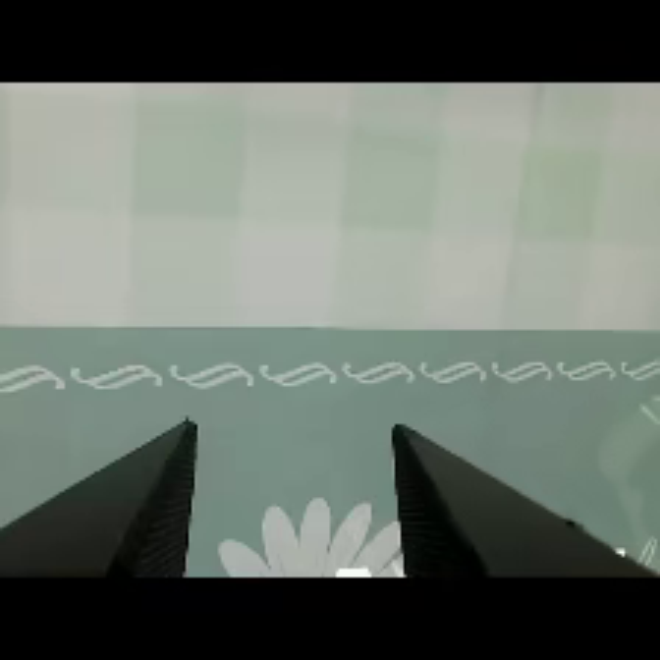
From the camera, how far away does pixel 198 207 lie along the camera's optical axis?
0.254m

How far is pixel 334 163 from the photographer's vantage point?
26.6 cm

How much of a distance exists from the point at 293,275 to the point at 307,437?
0.067m

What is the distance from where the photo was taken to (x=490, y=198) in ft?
0.952

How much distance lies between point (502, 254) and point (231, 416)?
0.432ft

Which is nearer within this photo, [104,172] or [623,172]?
[104,172]

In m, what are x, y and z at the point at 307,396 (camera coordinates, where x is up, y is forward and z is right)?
(-0.022, 0.285, 0.000)

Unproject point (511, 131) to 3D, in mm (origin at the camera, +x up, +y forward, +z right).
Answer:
(85, 286, 82)

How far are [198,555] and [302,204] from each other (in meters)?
0.145

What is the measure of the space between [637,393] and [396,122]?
0.179m

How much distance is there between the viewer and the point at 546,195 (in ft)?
0.978

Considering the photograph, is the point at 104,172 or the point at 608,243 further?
the point at 608,243

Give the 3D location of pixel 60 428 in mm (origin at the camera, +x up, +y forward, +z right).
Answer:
(-32, 256, -89)

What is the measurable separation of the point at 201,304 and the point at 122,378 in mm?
40

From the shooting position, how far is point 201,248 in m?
0.258

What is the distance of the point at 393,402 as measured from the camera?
11.71 inches

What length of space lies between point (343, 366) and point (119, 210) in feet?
0.346

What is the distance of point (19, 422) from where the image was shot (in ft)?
0.824

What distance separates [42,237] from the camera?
0.240 meters

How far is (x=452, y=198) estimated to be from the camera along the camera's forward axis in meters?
0.285
